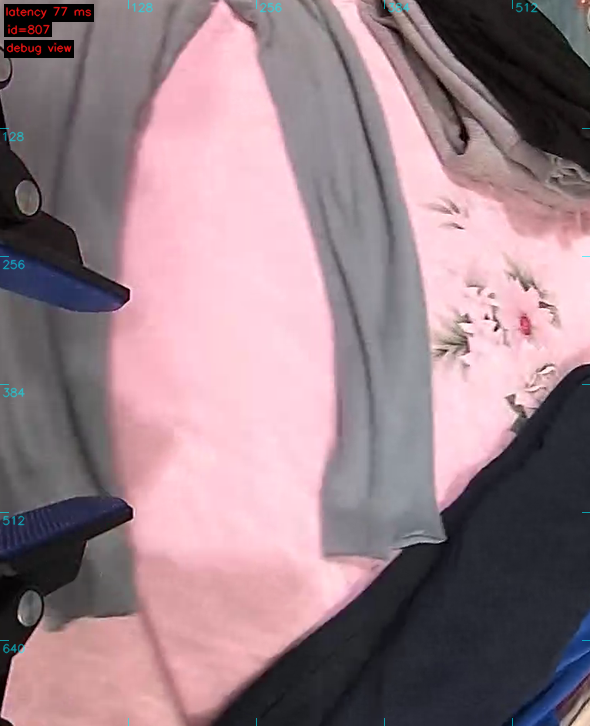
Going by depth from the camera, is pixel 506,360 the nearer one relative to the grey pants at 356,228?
no

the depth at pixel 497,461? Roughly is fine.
31 centimetres from the camera.

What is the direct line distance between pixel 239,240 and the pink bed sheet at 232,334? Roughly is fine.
I'd say 5 centimetres.

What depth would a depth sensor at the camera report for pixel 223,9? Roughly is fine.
The camera is 29 centimetres from pixel 223,9.

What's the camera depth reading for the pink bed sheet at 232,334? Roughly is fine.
It's roughly 24 centimetres from the lens.

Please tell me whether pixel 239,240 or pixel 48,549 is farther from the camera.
Pixel 239,240 is the farther one.

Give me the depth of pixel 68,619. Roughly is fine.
Pixel 68,619 sits about 17 centimetres away.

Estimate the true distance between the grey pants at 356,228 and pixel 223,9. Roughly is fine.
That's roughly 21 centimetres.

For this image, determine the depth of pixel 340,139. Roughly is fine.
Around 30 centimetres.

